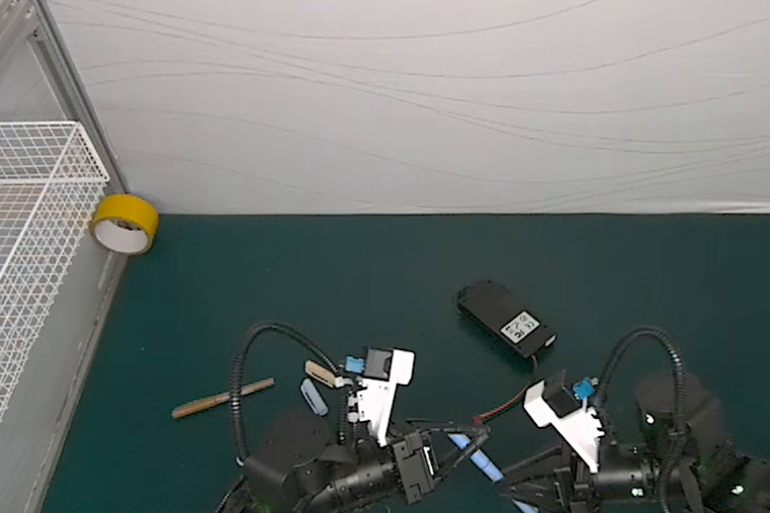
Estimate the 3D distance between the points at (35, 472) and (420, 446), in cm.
61.5
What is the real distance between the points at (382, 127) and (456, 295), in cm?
28.1
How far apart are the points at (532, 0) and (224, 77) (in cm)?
44.7
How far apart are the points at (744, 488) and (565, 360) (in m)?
0.454
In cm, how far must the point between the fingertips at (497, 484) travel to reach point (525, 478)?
4.2
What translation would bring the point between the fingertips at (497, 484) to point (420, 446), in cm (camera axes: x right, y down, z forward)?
-7.5, -5.1, -5.8
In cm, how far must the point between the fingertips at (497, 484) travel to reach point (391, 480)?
12.3
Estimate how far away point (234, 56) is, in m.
1.036
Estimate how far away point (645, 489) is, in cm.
68.3
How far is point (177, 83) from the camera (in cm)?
106.3
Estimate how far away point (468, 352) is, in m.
1.090
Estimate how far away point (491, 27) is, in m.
1.007
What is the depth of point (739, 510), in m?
0.610
